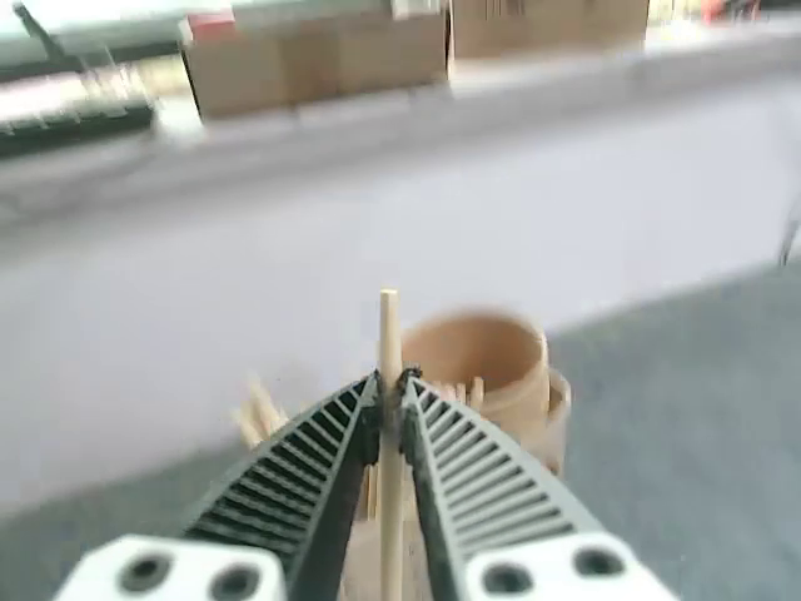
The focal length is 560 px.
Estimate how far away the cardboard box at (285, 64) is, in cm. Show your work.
Actual size ≈ 17.3 cm
Opposite edges: (191, 79), (444, 39)
Apparent size = sqrt((444 - 191)^2 + (79 - 39)^2) = 256 px
Distance from the camera = focal length * actual size / apparent size = 560 * 17.3 / 256 = 37.8 cm
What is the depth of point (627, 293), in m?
0.62
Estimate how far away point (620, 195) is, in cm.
55.5
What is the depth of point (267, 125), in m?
0.39
